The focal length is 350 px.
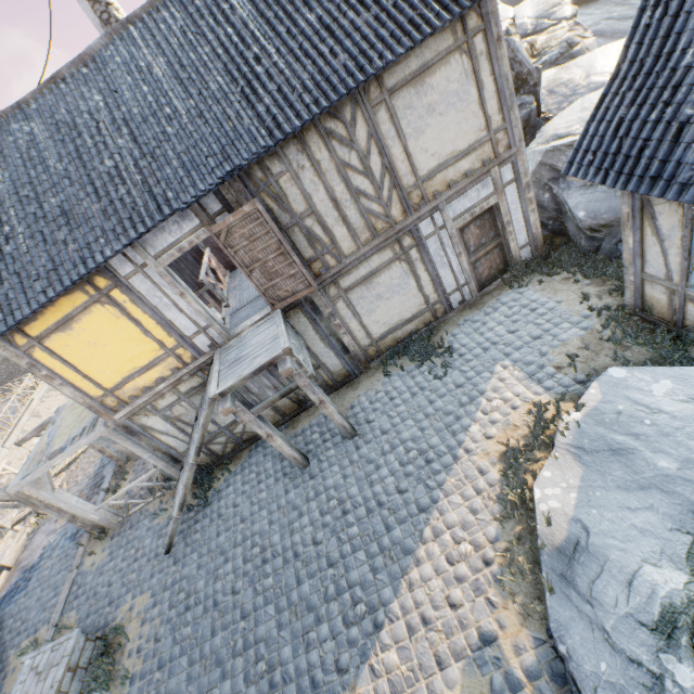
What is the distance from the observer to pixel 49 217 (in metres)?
6.59

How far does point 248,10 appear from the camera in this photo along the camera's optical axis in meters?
6.62

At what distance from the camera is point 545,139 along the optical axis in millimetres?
9531

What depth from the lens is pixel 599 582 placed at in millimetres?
4242

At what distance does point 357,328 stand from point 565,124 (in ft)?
25.3

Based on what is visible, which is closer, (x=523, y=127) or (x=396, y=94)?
(x=396, y=94)

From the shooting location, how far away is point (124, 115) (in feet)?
22.2

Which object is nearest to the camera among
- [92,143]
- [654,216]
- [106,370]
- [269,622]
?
[654,216]

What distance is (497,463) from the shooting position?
626 cm

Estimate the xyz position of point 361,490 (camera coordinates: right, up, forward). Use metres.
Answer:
(0.31, -3.00, 7.25)

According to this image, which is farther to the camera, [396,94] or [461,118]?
[461,118]

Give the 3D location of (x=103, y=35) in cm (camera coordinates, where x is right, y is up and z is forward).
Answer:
(-504, 645, 718)

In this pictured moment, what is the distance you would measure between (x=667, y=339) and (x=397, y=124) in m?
6.39

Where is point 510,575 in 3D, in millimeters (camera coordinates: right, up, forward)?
(2385, -3335, 5070)

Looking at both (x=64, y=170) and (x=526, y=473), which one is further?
(x=64, y=170)

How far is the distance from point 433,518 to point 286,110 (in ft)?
24.9

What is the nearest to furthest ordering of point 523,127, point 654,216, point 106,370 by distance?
point 654,216, point 106,370, point 523,127

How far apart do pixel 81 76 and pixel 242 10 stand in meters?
3.69

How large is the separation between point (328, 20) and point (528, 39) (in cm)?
1739

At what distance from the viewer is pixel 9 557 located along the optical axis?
11898 mm

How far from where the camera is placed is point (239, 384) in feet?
22.2

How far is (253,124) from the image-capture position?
6.11 m

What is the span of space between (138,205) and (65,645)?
30.1ft
